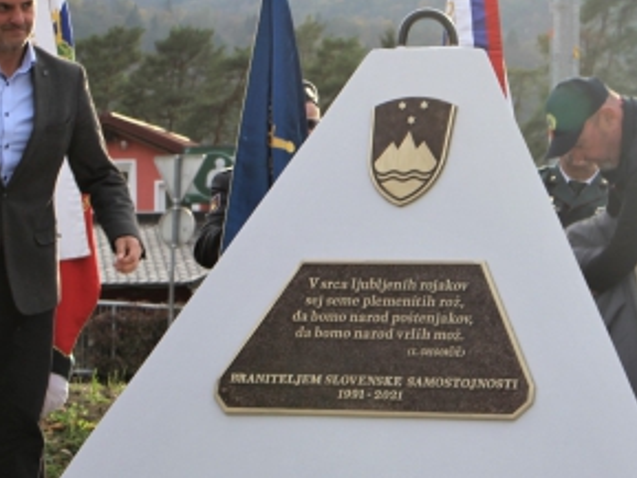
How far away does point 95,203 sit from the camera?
15.9 ft

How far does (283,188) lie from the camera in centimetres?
454

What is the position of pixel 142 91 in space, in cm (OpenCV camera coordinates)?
(-546, -458, 5066)

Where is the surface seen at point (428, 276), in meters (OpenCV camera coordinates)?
(0.30, 0.10, 4.34)

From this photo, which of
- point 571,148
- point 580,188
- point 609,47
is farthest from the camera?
point 609,47

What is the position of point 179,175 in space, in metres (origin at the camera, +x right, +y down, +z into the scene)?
(-1.89, -0.87, 22.18)

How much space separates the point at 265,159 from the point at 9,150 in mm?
3503

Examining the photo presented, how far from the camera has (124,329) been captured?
25.8 m

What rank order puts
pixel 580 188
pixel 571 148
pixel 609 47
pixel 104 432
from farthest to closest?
pixel 609 47
pixel 580 188
pixel 571 148
pixel 104 432

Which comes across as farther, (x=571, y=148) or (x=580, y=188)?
(x=580, y=188)

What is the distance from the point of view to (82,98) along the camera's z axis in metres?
4.90

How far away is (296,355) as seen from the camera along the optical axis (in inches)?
171

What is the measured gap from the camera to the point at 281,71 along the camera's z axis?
27.5ft

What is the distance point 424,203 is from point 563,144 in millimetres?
929

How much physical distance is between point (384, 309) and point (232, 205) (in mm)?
3209

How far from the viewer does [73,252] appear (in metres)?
6.69

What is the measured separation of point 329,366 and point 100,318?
857 inches

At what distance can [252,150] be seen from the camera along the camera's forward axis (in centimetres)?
813

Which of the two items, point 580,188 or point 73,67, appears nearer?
point 73,67

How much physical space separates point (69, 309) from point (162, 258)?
29103 mm

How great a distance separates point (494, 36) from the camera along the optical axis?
963 cm

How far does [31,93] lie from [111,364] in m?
18.6
